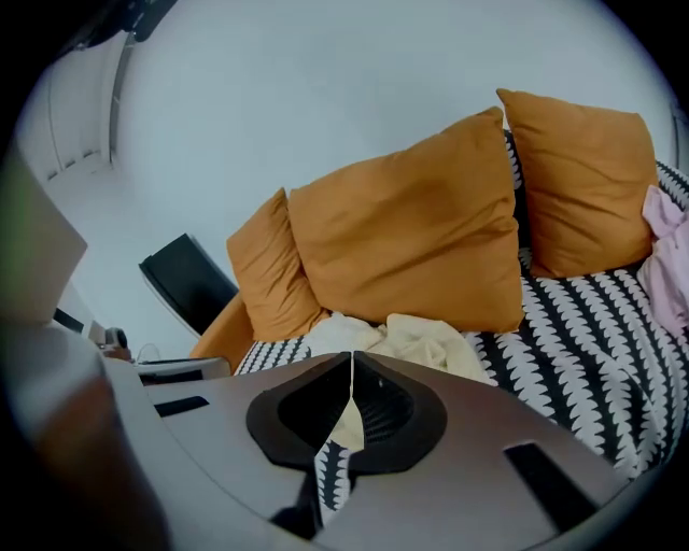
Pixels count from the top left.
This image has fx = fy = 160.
Input: Work out how far point x=264, y=327 is from the camera's viewpoint.
Output: 49.4 cm
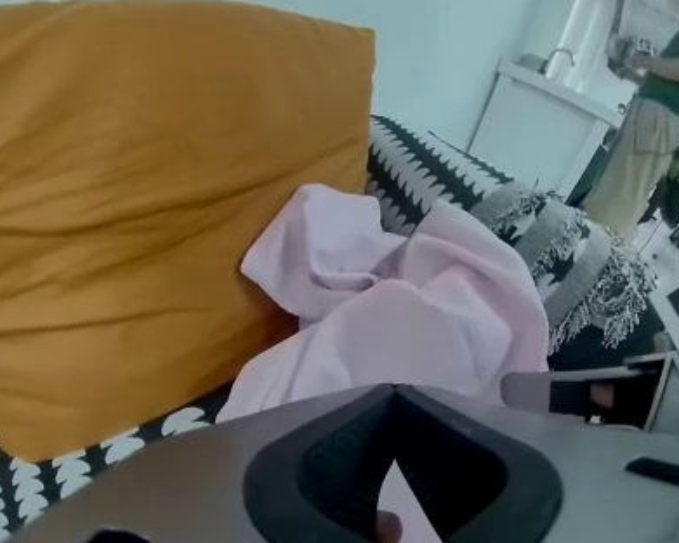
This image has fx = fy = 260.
Input: Work out how far point x=342, y=342 is from the camera's viewpoint.
Output: 18.2 cm
